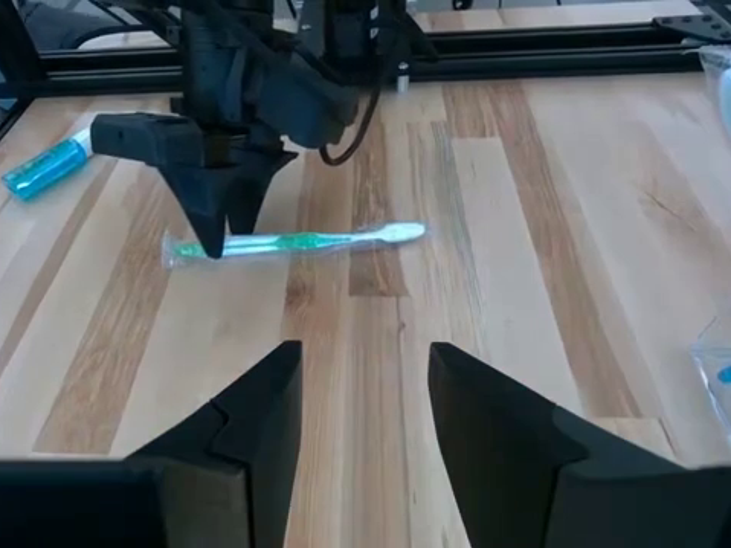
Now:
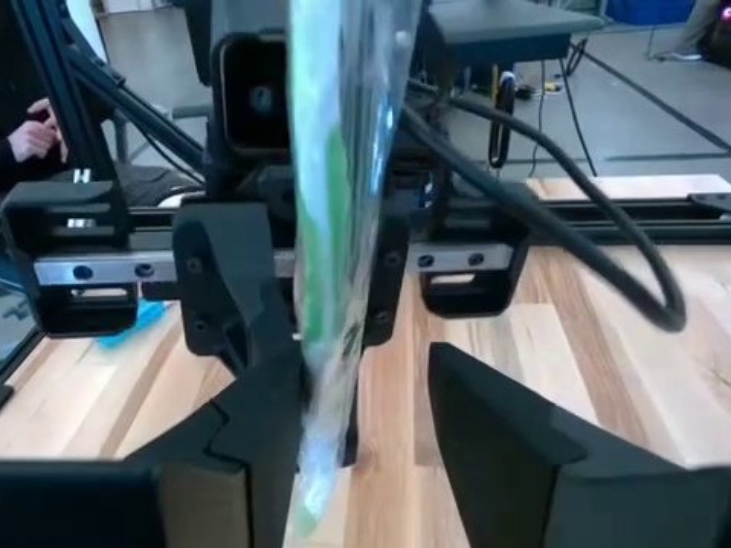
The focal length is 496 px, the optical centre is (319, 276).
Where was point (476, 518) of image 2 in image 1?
on the gripper
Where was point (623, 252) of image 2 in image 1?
[576, 83]
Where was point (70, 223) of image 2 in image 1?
moved
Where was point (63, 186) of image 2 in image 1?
moved
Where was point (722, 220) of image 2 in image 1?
[683, 44]
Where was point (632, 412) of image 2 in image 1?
[567, 238]
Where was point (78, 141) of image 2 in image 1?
out of view
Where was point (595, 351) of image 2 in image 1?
[538, 181]
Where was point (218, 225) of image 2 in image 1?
moved
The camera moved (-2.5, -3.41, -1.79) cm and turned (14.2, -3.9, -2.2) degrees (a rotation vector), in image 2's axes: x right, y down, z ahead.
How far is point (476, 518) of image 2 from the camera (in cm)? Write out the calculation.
In image 1: it moves with the camera, so can't triangulate
Estimated depth ≈ 8.0 cm
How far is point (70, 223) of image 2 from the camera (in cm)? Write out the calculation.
In image 1: it moved, so can't triangulate
Estimated depth ≈ 16.3 cm
